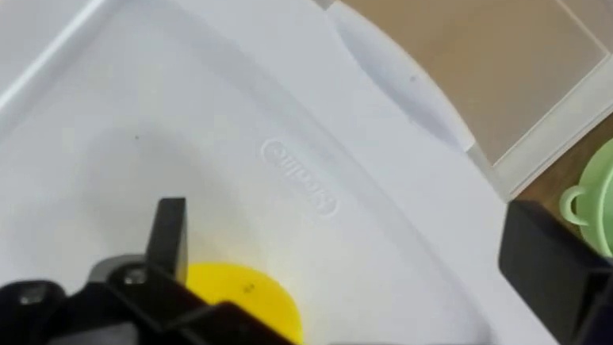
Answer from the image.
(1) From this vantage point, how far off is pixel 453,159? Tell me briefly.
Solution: In this image, the depth of pixel 453,159 is roughly 23.5 cm.
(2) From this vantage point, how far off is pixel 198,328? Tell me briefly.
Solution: In this image, the depth of pixel 198,328 is roughly 9.2 cm.
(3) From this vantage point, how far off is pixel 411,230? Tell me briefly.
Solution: In this image, the depth of pixel 411,230 is roughly 24.1 cm.
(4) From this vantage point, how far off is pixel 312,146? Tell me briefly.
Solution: In this image, the depth of pixel 312,146 is roughly 23.2 cm.
